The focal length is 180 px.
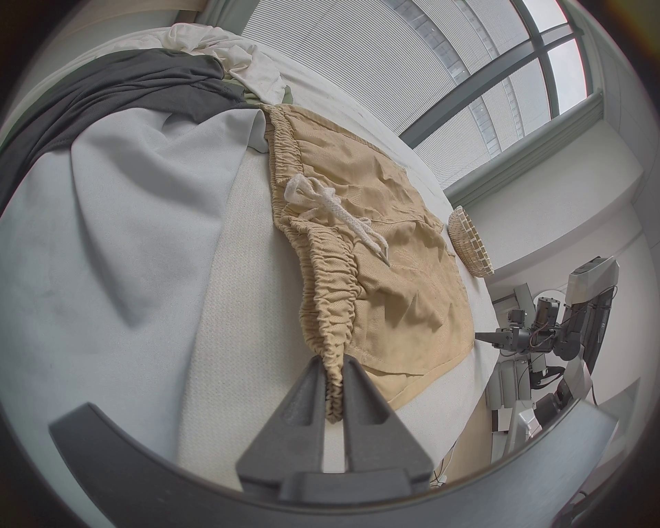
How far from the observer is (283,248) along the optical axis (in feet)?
0.46

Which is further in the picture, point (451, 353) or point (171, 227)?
point (451, 353)

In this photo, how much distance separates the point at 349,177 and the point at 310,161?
0.190 ft

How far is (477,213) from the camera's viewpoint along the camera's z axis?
1.52 meters

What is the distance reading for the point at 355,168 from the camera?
0.697 feet

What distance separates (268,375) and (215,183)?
136 millimetres

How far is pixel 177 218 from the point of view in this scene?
0.276 feet

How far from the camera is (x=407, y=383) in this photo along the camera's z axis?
0.458 feet

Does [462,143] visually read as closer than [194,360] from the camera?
No

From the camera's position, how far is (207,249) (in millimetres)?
97

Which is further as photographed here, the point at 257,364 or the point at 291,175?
the point at 291,175

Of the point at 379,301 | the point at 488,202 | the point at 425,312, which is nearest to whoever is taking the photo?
the point at 379,301

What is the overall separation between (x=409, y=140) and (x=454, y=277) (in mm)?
1327

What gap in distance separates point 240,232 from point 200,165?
5.9 cm

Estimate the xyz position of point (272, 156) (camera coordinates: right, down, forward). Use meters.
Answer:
(-0.058, -0.109, 0.159)

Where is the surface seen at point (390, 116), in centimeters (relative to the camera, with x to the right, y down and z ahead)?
(43.8, -107.3, 101.5)

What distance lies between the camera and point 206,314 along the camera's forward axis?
3.45 inches

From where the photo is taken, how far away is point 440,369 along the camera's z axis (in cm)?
18.8

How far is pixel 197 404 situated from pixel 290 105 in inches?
12.23

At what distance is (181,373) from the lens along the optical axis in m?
0.06

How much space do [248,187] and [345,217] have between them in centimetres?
9.3

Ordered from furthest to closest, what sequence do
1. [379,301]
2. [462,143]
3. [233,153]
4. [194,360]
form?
1. [462,143]
2. [233,153]
3. [379,301]
4. [194,360]

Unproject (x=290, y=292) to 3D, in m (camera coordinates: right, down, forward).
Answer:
(-0.029, 0.020, 0.128)
